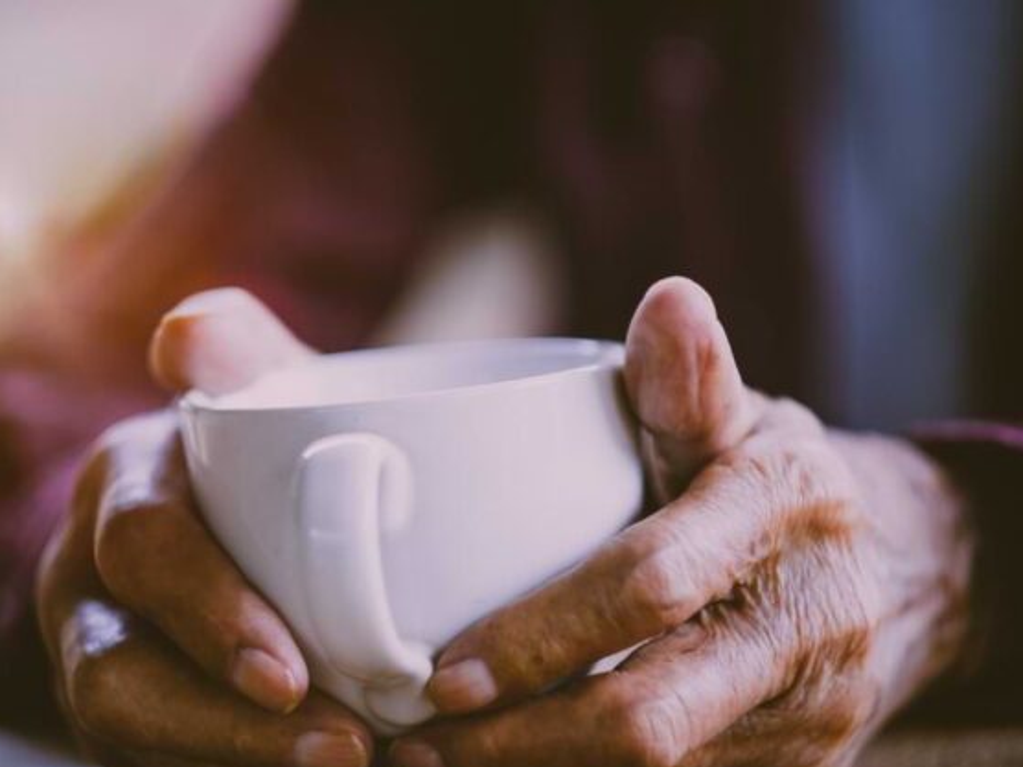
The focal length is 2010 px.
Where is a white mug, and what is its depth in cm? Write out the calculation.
Location: (413, 497)
Opposite edges: (232, 556), (630, 423)
Span in the image = sqrt((630 - 232)^2 + (556 - 423)^2) = 420 px
Physical span ≈ 8.9 cm
Distance = focal length * physical span / span in the image = 2010 * 8.9 / 420 = 42.6 cm
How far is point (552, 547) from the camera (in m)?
0.44
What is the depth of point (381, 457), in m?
0.42
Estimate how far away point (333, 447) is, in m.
0.41
